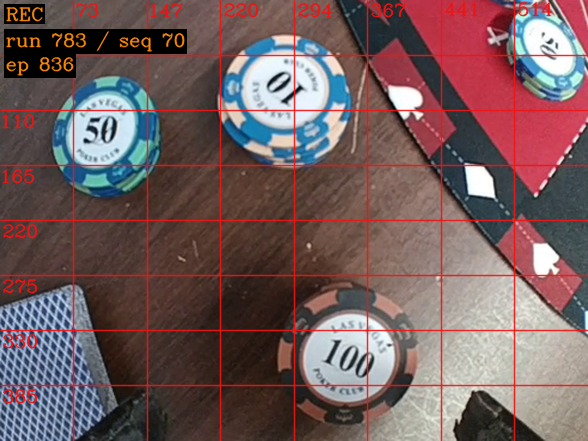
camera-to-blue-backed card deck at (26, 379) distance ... 0.117 meters.
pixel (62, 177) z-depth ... 0.140 meters.
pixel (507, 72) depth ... 0.146 meters.
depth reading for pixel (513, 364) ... 0.136 meters.
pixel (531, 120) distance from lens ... 0.144 meters.
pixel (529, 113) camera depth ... 0.144 meters.
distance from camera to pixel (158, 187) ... 0.141 meters.
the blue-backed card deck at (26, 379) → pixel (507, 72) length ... 0.224 meters.
